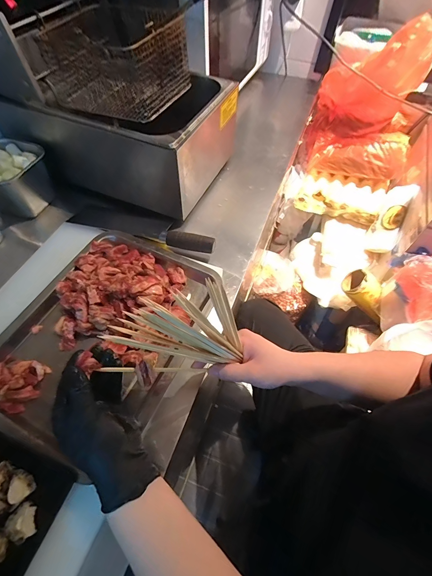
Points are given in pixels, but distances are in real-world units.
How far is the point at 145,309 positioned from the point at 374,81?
0.895 m

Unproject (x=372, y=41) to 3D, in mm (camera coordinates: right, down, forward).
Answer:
(430, -672, 834)

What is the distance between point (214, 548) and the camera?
29.3 cm

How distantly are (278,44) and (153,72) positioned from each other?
25.93 inches

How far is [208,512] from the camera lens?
88.2 cm

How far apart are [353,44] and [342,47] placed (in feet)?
0.099

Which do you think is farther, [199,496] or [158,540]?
[199,496]

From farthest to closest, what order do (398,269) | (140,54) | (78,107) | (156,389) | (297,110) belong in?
(297,110) > (398,269) > (78,107) > (140,54) > (156,389)

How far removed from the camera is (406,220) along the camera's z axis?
2.724ft

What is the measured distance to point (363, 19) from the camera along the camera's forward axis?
0.882 metres

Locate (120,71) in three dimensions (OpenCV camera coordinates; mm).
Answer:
(-151, -332, 456)

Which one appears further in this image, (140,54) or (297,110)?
(297,110)

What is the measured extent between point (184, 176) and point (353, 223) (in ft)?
2.297

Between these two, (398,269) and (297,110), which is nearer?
(398,269)

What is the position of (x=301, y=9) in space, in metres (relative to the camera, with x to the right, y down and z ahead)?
(0.233, -0.757, 0.835)

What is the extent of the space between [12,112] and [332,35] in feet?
2.917

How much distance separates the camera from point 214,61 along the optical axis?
67.3 centimetres

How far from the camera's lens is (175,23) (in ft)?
1.562

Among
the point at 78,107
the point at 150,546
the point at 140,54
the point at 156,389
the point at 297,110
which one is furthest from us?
the point at 297,110

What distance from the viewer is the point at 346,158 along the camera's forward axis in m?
0.933

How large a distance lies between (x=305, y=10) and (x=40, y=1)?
0.693 meters

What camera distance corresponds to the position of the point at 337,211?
97.1 centimetres

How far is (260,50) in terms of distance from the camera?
0.886 meters
